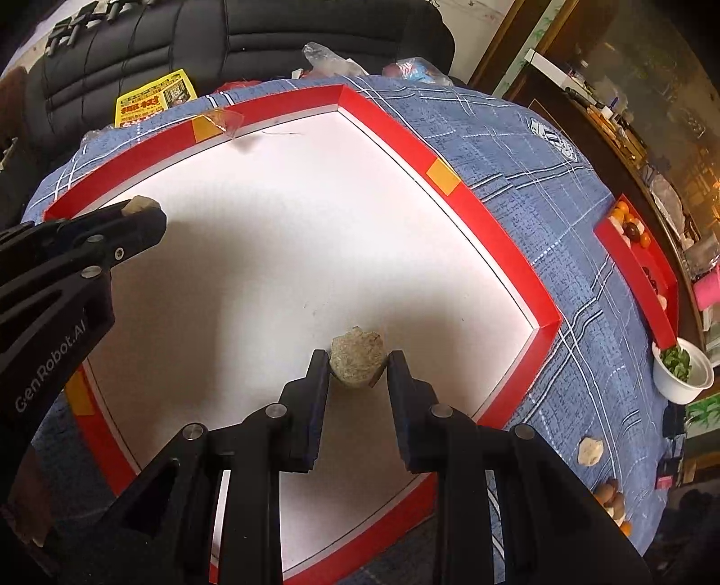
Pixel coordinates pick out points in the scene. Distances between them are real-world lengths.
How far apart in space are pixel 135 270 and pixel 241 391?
94 mm

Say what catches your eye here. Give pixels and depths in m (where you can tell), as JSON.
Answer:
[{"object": "smaller red tray", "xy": [630, 261]}, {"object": "round beige lumpy fruit", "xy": [357, 362], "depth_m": 0.108}]

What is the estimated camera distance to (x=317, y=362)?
10.7 centimetres

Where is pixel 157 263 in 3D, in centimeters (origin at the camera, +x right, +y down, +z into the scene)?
(-11.2, -1.7, 12.6)

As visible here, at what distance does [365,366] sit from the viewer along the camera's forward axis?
107 mm

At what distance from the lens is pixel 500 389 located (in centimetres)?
14.5

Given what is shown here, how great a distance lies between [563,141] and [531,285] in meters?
0.461

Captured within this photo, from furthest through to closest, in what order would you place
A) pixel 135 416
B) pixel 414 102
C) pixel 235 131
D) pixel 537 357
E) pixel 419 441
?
1. pixel 414 102
2. pixel 235 131
3. pixel 537 357
4. pixel 135 416
5. pixel 419 441

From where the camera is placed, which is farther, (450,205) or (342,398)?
(450,205)

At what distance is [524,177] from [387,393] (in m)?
0.294

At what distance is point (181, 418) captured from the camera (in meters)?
0.103

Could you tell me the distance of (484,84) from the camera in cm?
91.4

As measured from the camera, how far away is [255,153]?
0.562 feet

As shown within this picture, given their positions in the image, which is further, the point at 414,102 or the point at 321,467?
the point at 414,102

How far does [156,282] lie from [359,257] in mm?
118

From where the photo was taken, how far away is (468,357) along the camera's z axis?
6.00 inches

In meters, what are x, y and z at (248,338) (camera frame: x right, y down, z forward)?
(-0.053, 0.022, 0.127)

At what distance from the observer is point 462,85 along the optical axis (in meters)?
0.870
